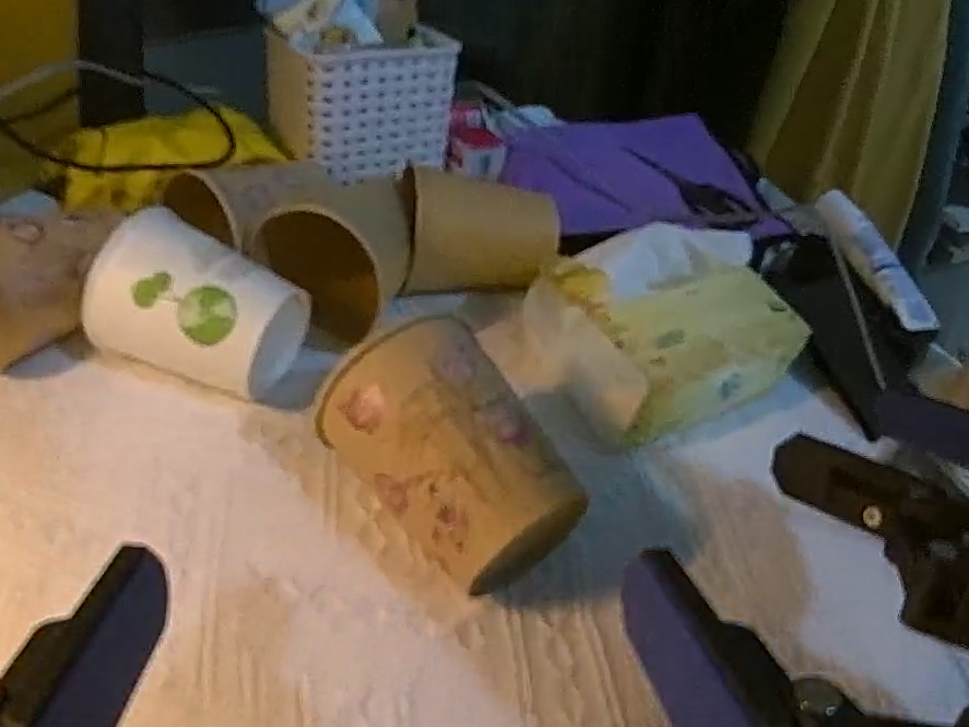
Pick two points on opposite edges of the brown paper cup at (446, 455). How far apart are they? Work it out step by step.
Real size ≈ 5.7 cm
Edge pixels: (381, 504), (520, 401)
Apparent size = √((520 − 381)² + (504 − 401)²) = 173 px
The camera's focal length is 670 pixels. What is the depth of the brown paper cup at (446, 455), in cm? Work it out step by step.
Depth = focal length × real size ÷ apparent size = 670 × 5.7 ÷ 173 = 22.1 cm
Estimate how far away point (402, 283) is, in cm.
32.2
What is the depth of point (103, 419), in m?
0.273
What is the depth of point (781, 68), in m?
0.741
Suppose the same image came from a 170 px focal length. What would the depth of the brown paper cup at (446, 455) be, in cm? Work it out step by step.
Depth = focal length × real size ÷ apparent size = 170 × 5.7 ÷ 173 = 5.6 cm
